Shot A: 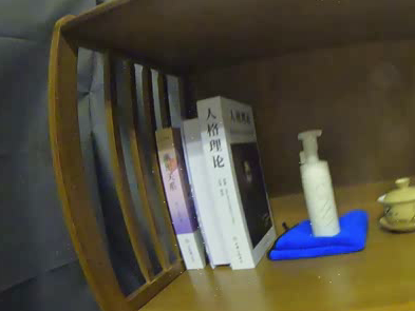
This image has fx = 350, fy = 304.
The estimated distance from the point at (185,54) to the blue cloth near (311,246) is 37.8 centimeters.
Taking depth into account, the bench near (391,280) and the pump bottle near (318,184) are 21.2 centimeters apart.
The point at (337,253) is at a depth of 41.8 centimeters.
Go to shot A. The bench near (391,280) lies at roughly 29.3 centimeters from the camera.
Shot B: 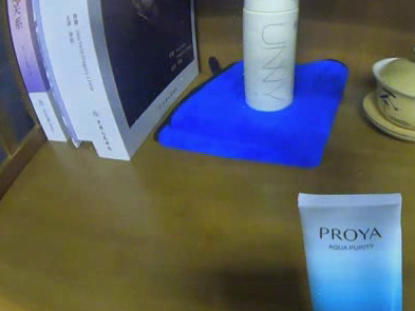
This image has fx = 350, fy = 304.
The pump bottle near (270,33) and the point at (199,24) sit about 14.3 centimeters from each other.
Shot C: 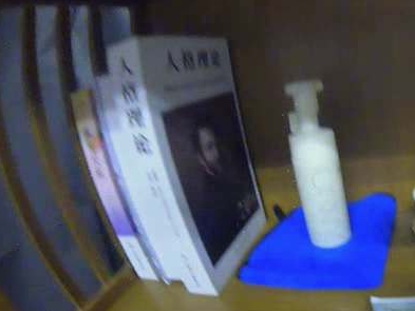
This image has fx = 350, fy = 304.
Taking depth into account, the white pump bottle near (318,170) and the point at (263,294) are 13.8 centimeters apart.
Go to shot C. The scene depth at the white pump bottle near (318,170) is 28.9 centimeters.
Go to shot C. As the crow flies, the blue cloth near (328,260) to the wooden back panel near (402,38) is 27.3 centimeters.
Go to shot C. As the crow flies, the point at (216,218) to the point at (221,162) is 6.4 centimeters.
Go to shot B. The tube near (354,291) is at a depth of 10.3 centimeters.
